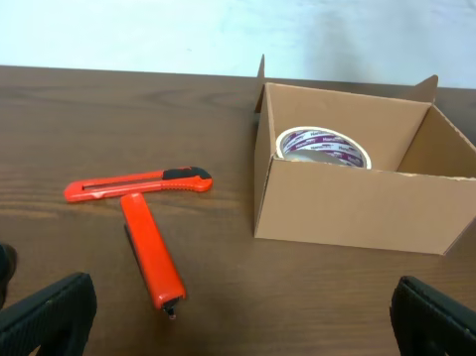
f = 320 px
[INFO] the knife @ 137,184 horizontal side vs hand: left
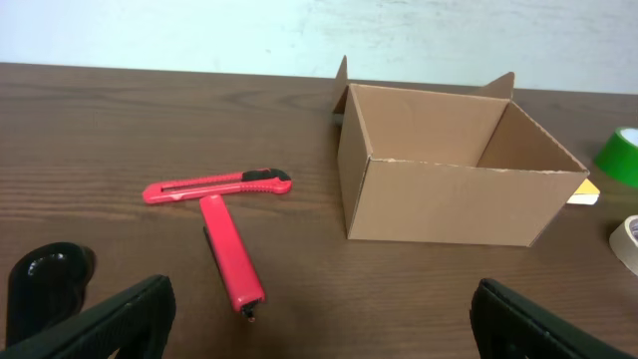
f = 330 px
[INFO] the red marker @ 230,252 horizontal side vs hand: left
